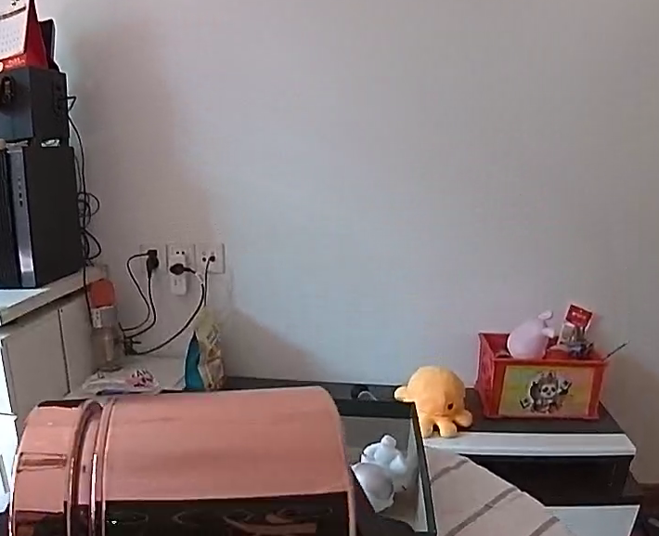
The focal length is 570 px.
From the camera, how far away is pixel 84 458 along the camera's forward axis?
3.05 inches

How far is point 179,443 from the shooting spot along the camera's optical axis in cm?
8.3

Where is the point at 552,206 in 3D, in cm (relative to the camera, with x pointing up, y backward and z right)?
(18.1, -153.9, 64.2)

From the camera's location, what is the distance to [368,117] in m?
1.536

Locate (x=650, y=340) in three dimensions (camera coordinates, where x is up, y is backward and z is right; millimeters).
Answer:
(-187, -1571, 1014)

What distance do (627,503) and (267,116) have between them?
1392 mm

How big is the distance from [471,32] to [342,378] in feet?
3.456

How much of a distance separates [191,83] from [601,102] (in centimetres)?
118.6

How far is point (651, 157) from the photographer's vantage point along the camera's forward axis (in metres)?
1.494

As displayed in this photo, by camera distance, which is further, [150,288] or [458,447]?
[150,288]

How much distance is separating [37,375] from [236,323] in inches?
23.44

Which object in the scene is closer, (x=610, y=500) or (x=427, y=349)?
(x=610, y=500)

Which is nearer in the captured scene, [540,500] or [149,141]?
[540,500]

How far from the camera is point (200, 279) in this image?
1616 mm

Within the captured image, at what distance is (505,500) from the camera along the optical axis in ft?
1.643

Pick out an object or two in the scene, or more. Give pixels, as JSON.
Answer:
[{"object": "green-rimmed box", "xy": [420, 490]}]

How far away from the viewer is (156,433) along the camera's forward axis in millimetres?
84

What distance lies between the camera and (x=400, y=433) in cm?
59.8
